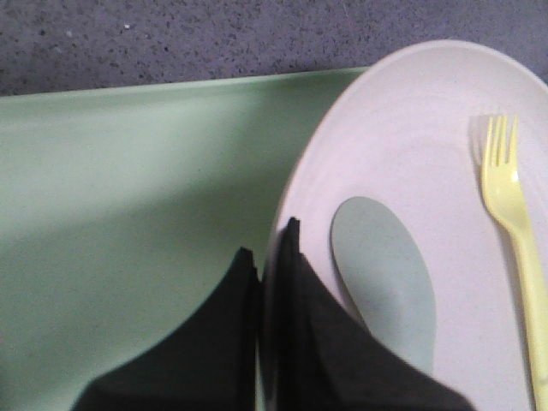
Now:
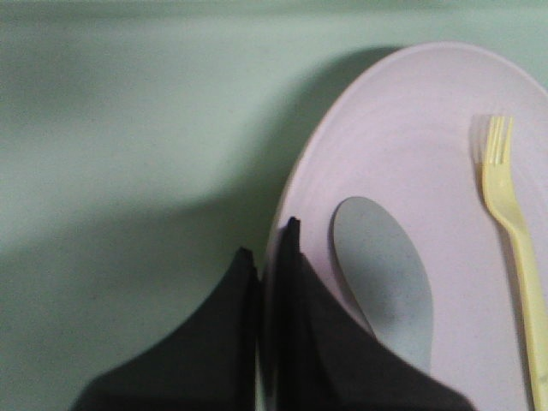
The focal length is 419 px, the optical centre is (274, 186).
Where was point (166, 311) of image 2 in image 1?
[153, 333]
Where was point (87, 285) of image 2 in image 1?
[91, 316]
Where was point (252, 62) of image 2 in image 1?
[211, 132]
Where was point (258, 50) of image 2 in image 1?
[216, 122]
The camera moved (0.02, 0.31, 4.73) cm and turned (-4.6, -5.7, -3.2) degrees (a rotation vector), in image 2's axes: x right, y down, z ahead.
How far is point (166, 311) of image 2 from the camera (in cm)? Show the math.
Same point in image 1: (153, 333)
Lens distortion: small
Without the rotation = (153, 333) rotated by (4.6, 5.7, 3.2) degrees = (193, 288)
Shift in x = 193 - 166 = 27 px
Pixels from centre = 193 - 274 = -81 px
Depth = (focal length * move right - pixels from centre * move ahead) / shift = (419 * 0.02 - (-81) * 4.73) / 27 = (8.38 - (-383.13)) / 27 = 391.51 / 27 = 14.5 cm
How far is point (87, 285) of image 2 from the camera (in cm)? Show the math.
Same point in image 1: (91, 316)
Lens distortion: small
Without the rotation = (91, 316) rotated by (4.6, 5.7, 3.2) degrees = (136, 267)
Shift in x = 136 - 87 = 49 px
Pixels from centre = 136 - 274 = -138 px
Depth = (focal length * move right - pixels from centre * move ahead) / shift = (419 * 0.02 - (-138) * 4.73) / 49 = (8.38 - (-652.74)) / 49 = 661.12 / 49 = 13.5 cm
